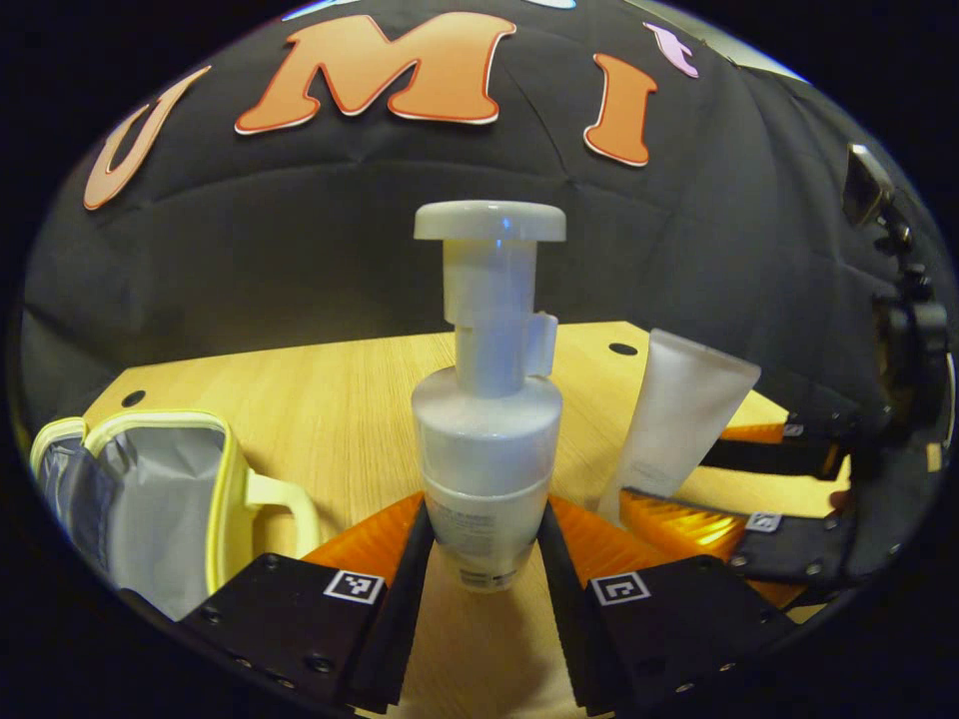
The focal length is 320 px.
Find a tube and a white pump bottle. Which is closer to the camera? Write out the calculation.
Tube: at (699, 382), depth ≈ 12.7 cm
White pump bottle: at (485, 402), depth ≈ 8.7 cm
Depths: 8.7 < 12.7
Closer to the camera: white pump bottle
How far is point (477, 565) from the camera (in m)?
0.111
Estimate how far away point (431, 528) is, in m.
0.116
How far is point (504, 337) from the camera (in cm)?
8.1
